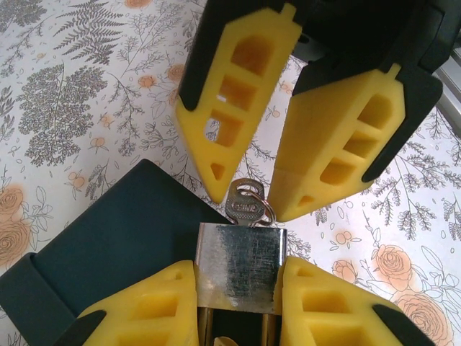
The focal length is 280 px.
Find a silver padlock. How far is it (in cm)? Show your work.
Pixel: (240, 256)
Edges: (195, 262), (283, 262)
Span in the image = 283 - 195 = 88 px
Physical span ≈ 2.7 cm
Distance = focal length · physical span / span in the image = 280 · 2.7 / 88 = 8.6 cm
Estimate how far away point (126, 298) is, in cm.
6.9
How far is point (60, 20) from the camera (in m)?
0.403
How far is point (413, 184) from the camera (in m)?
0.248
